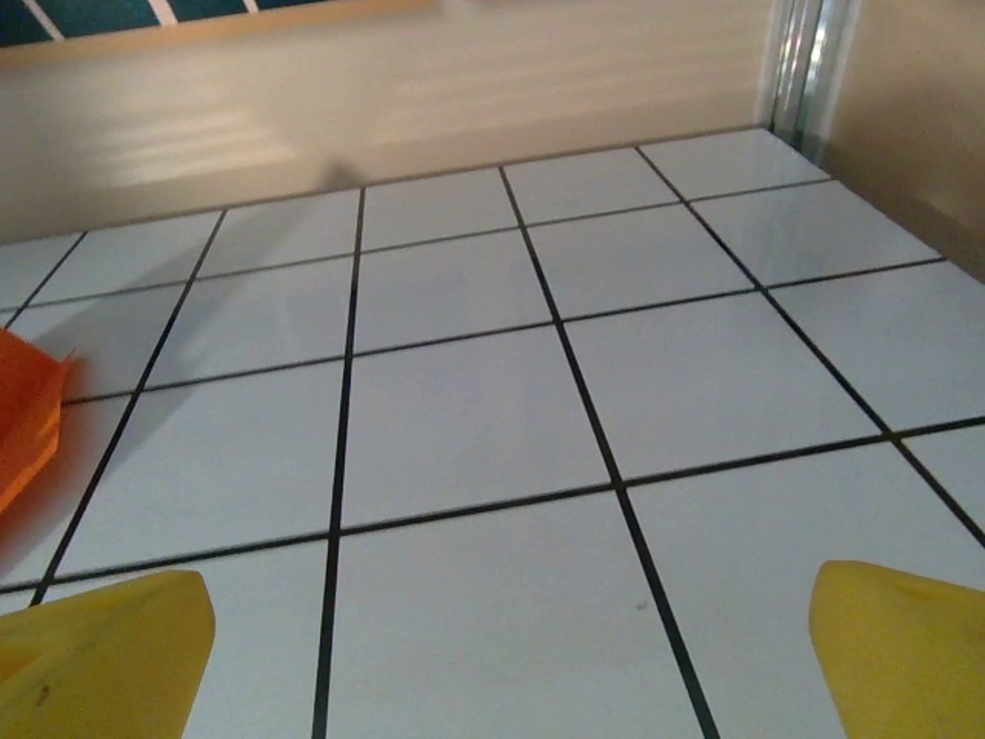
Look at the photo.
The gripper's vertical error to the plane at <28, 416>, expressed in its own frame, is 6 cm down.
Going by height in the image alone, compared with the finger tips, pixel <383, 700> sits lower.
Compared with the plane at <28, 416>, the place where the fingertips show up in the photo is lower.
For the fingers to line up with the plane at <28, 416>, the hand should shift 21 cm left.
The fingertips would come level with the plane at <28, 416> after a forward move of 17 cm.
